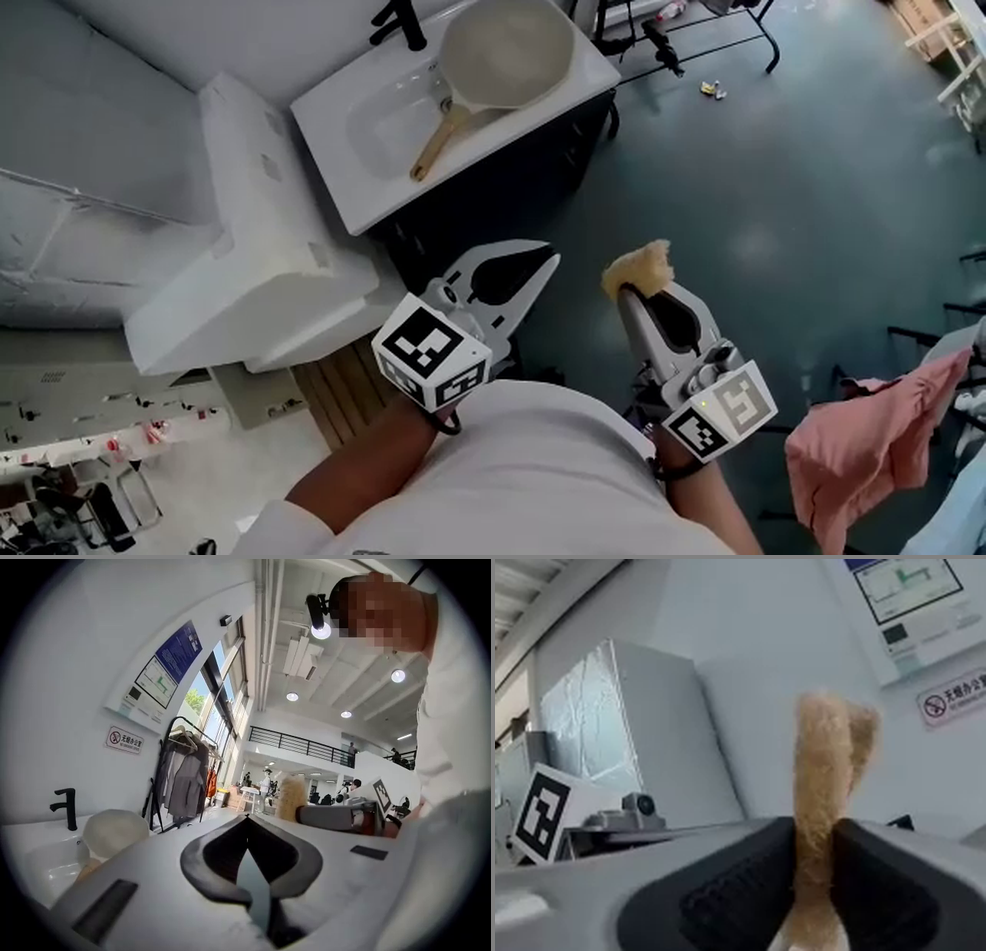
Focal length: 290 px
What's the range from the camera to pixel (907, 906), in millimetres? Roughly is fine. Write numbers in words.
Sixty-eight millimetres

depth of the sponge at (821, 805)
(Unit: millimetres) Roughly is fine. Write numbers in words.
One hundred five millimetres

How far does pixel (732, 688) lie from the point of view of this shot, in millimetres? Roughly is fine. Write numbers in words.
One thousand forty-two millimetres

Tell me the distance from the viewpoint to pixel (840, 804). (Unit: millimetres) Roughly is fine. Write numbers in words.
One hundred four millimetres

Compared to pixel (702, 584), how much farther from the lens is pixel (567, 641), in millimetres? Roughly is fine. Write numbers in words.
Five hundred seven millimetres

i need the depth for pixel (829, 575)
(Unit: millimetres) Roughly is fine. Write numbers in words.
Seven hundred ninety-seven millimetres

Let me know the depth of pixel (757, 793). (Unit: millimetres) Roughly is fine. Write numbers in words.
One thousand twenty-one millimetres

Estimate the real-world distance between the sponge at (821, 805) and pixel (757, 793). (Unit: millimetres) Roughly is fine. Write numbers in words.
Nine hundred twenty-three millimetres

